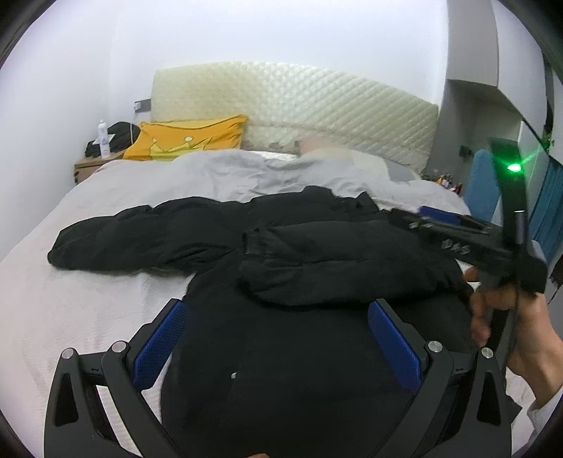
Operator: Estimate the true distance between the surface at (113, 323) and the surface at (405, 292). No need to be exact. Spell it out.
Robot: Forty-five centimetres.
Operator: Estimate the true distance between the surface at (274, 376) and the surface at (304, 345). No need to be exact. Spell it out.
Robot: Five centimetres.
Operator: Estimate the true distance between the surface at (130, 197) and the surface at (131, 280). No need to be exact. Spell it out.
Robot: Thirty-five centimetres.
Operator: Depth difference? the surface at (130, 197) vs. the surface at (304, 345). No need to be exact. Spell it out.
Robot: Thirty centimetres.
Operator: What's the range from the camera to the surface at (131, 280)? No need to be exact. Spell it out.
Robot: Thirty-two centimetres.
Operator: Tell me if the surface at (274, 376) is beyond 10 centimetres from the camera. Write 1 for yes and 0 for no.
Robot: 1
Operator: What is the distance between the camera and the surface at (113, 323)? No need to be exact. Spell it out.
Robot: Twenty-four centimetres.
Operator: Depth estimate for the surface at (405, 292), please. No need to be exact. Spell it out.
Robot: Twenty-nine centimetres.
